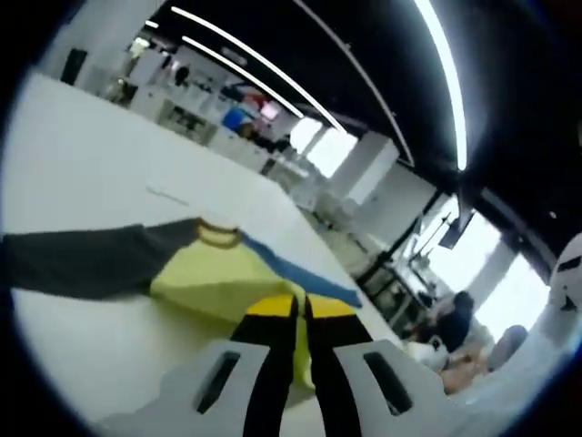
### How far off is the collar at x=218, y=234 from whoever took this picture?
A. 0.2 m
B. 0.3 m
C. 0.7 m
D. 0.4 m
D

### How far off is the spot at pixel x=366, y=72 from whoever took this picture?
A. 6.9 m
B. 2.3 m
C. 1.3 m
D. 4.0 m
B

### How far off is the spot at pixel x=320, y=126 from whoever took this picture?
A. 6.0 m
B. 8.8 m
A

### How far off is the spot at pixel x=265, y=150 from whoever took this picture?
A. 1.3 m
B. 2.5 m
B

